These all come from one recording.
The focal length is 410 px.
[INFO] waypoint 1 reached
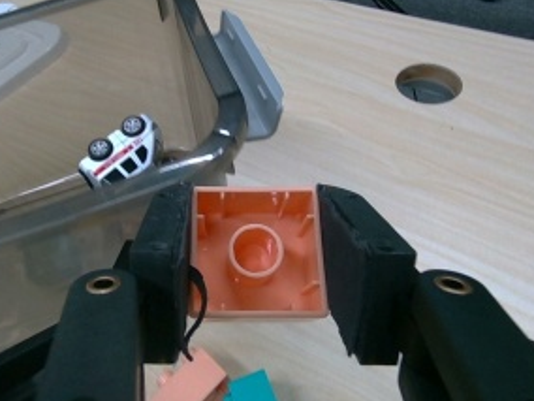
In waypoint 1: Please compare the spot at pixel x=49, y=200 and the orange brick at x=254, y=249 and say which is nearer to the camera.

the orange brick at x=254, y=249

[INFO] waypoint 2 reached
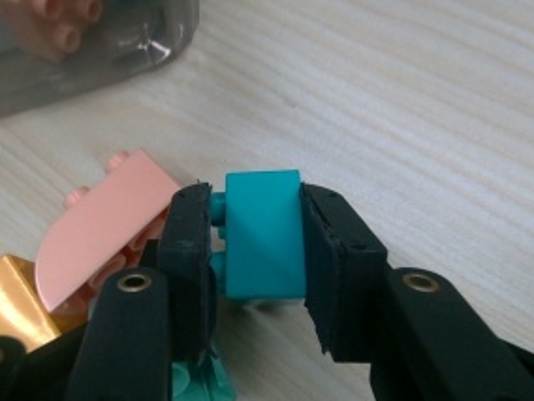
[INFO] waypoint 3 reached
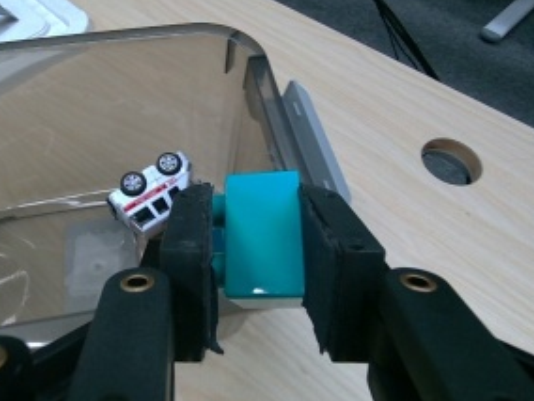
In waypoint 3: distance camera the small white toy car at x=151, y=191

26.4 cm

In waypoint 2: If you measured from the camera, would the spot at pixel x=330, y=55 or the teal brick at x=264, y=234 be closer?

the teal brick at x=264, y=234

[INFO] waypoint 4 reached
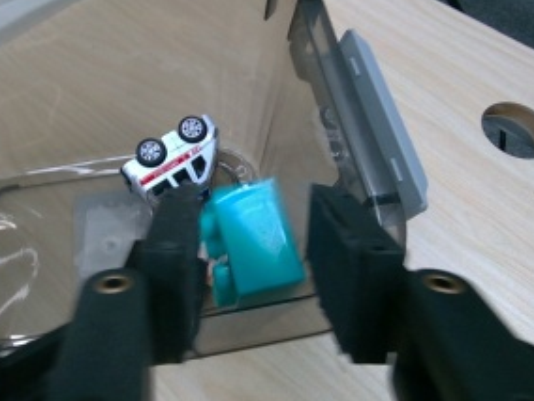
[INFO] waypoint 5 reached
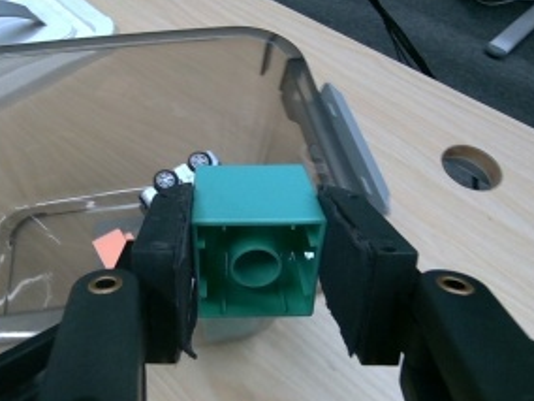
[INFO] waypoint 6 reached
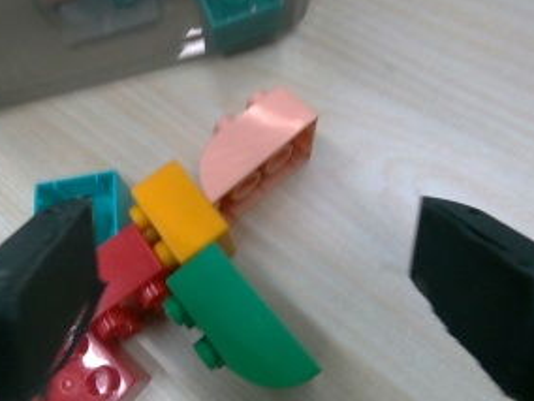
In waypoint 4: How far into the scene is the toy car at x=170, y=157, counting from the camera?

22.7 cm

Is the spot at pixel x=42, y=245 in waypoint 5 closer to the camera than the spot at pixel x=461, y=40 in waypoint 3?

yes

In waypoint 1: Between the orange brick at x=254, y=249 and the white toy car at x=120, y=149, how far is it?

20.0 cm

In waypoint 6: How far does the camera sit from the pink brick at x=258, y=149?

13.8 cm

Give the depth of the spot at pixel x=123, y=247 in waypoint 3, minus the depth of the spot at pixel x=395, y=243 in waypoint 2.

14.1 cm

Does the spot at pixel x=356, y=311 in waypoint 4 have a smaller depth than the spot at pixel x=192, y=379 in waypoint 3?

yes

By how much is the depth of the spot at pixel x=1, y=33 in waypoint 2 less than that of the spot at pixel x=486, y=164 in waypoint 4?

14.4 cm

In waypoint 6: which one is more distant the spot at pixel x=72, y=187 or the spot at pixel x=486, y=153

the spot at pixel x=486, y=153

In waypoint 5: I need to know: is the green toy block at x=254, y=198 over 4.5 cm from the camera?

yes

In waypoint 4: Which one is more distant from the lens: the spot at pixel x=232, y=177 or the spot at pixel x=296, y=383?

the spot at pixel x=232, y=177

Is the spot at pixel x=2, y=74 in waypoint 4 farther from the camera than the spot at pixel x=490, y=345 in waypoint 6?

yes

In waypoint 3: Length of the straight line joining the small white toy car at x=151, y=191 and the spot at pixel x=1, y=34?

27.8 cm

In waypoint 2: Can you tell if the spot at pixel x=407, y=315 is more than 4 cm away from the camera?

yes

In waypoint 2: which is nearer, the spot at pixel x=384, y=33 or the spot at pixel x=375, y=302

the spot at pixel x=375, y=302

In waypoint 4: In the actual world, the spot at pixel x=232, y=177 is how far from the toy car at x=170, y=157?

5.9 cm

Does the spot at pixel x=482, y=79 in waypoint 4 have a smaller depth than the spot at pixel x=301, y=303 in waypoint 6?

no

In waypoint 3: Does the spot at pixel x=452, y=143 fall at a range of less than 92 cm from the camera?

yes

